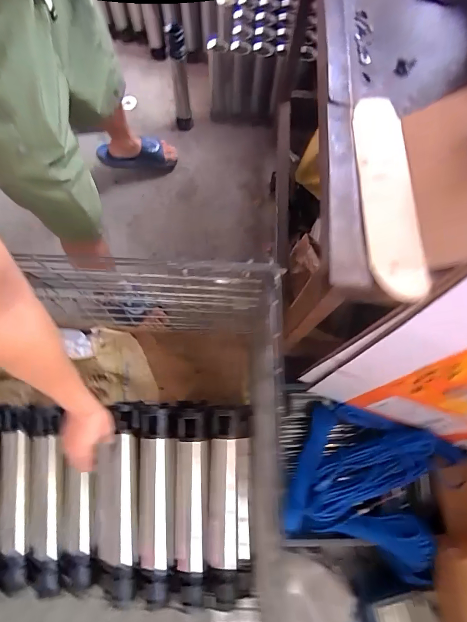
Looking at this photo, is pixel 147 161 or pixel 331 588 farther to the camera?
pixel 147 161

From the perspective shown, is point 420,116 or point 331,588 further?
point 331,588

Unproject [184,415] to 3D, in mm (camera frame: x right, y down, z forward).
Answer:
(-102, 219, 703)

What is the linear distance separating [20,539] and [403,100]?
3.623 feet

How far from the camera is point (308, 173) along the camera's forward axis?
116.0cm

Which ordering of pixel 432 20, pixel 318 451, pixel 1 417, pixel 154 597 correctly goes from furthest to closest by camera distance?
pixel 318 451
pixel 1 417
pixel 154 597
pixel 432 20

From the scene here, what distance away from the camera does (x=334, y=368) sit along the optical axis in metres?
0.730

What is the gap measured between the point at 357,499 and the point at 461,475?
0.304 meters

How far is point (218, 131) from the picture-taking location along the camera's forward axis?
1407mm

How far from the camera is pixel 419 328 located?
0.594 metres

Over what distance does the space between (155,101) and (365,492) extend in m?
1.794

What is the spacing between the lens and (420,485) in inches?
40.97

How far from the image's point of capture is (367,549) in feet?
2.896

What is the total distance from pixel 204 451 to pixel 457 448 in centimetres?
71.6

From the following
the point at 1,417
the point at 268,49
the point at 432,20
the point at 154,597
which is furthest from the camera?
the point at 268,49

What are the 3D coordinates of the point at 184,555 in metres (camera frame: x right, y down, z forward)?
(-0.096, 0.474, 0.655)

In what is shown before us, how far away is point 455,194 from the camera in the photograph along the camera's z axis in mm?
469

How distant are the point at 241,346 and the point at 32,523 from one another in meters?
0.608

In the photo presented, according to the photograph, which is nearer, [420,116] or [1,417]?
[420,116]

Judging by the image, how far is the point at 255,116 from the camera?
1.371m

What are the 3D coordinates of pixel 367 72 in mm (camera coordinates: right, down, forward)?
(232, -412, 583)

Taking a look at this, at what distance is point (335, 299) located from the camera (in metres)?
0.503

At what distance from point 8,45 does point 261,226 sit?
0.923 metres
